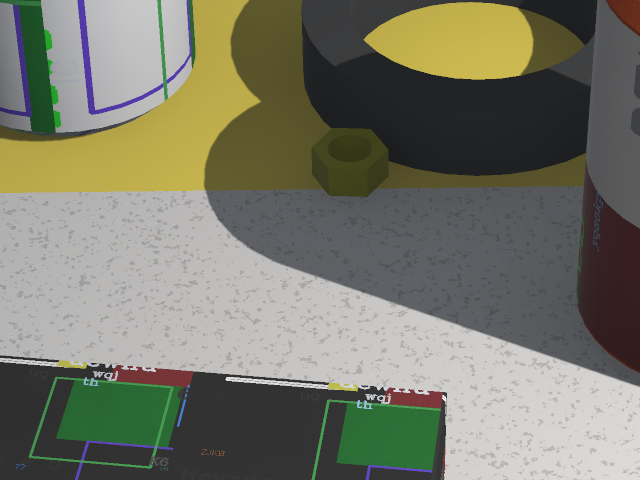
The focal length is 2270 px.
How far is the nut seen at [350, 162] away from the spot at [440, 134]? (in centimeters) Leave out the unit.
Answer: 2.7
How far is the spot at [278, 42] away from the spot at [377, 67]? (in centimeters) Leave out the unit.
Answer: 6.2
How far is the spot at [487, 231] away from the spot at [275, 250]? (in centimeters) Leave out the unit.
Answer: 6.0
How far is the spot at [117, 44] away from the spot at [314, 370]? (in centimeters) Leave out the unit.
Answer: 12.2
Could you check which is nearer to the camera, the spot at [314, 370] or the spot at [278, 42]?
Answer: spot at [314, 370]
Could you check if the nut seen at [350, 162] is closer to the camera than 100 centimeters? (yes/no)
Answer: Yes.
